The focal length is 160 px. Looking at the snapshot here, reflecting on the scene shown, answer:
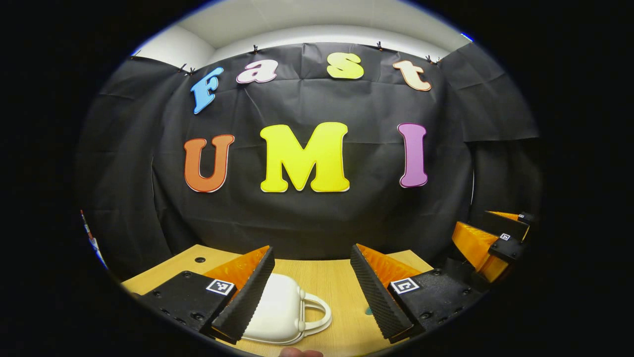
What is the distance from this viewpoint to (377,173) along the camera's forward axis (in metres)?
0.57

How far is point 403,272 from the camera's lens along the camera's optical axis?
7.5 centimetres

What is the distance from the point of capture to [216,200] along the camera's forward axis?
21.91 inches

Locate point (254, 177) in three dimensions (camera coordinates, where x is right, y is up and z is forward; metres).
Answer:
(-0.231, 0.011, 0.560)

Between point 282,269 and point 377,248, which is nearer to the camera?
point 282,269

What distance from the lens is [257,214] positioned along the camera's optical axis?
0.56 metres

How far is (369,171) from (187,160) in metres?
0.81

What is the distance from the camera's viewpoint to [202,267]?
0.40 metres

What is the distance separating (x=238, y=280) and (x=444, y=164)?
0.83 metres

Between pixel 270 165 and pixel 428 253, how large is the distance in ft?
2.92

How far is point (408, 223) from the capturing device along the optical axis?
0.57 meters

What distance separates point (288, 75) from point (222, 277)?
80.0 cm

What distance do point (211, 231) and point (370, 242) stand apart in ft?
2.28

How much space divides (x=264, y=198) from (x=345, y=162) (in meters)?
0.34

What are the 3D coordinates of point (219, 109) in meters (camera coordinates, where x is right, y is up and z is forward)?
(-0.448, 0.371, 0.559)

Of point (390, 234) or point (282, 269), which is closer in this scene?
point (282, 269)

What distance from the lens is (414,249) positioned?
0.57 meters

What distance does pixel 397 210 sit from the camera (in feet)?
1.88

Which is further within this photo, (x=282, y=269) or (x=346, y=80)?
(x=346, y=80)

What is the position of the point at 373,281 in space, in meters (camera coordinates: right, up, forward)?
(0.035, -0.070, 0.073)

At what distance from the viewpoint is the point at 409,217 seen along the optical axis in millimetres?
572
